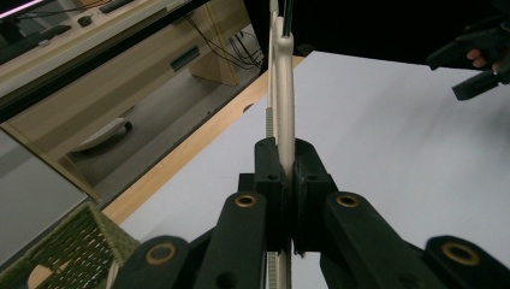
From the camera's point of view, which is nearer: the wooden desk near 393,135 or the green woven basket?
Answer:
The green woven basket.
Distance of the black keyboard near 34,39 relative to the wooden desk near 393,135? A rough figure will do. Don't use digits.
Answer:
One thousand six hundred forty-one millimetres.
